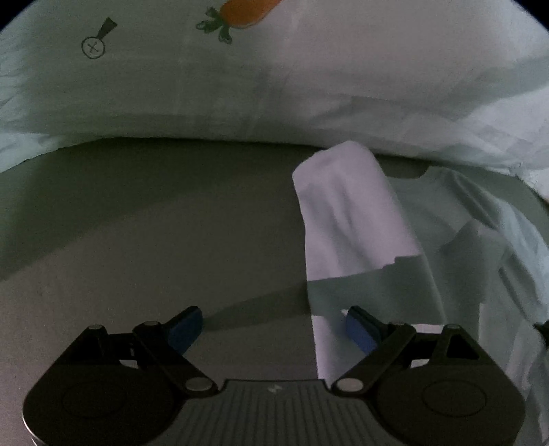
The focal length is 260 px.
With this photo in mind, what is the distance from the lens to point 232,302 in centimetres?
17.1

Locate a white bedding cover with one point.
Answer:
(240, 86)

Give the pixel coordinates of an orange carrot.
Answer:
[246, 13]

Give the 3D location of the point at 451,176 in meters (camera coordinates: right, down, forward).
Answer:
(0.230, -0.089, 0.277)

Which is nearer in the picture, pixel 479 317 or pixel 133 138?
pixel 479 317

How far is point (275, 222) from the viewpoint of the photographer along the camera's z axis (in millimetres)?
215

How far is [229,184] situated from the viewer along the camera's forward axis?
9.33 inches

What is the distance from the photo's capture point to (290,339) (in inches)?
6.29

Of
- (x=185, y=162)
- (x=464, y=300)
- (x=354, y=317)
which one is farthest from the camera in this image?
(x=185, y=162)

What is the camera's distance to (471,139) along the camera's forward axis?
262 millimetres

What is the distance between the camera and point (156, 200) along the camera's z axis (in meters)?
0.218

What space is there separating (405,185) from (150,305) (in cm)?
27.8

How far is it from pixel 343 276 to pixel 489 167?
400 mm

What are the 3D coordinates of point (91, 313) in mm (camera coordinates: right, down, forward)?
(-141, 53, 149)

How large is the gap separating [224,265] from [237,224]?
0.134 feet

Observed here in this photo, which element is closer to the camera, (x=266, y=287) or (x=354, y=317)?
(x=354, y=317)

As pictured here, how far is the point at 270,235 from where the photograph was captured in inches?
8.15

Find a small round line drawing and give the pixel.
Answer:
(94, 45)

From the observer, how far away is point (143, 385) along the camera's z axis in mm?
54

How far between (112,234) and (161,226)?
49 millimetres
